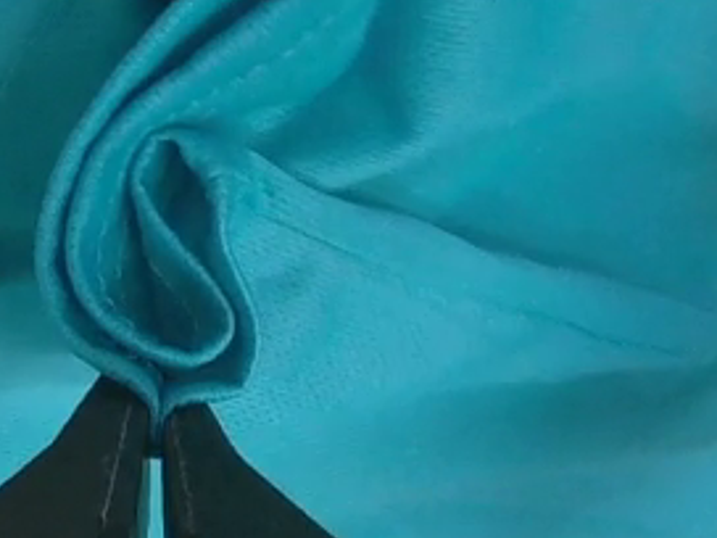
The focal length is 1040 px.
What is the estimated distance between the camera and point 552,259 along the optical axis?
0.246 m

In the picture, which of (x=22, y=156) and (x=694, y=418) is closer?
(x=22, y=156)

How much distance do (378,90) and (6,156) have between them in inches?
2.49

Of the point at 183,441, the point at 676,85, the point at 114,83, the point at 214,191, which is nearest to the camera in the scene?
the point at 183,441

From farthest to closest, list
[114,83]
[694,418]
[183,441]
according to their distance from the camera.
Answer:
[694,418]
[114,83]
[183,441]

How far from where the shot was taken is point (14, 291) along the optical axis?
158 millimetres

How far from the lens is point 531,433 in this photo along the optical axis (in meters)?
0.299

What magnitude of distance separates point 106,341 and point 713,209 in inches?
7.03

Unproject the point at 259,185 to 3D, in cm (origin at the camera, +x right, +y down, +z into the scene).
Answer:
(-1.7, -1.4, 17.3)

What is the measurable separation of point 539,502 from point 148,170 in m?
0.222

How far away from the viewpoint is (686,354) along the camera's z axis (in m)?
0.312

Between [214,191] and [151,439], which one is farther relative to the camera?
[214,191]

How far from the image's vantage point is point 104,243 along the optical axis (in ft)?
0.462

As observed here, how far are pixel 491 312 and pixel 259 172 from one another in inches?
3.39

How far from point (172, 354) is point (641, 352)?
0.184 metres

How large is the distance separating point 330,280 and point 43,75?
0.259 feet

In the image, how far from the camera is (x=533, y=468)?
31.5cm

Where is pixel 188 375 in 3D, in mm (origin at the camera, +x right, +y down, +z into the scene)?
(-23, 15, 140)

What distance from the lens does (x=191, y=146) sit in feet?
0.493

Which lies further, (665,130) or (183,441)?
(665,130)

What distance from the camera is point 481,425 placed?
28.0cm

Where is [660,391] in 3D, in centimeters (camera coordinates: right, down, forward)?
(8.6, 3.6, 32.1)

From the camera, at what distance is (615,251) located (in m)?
0.258
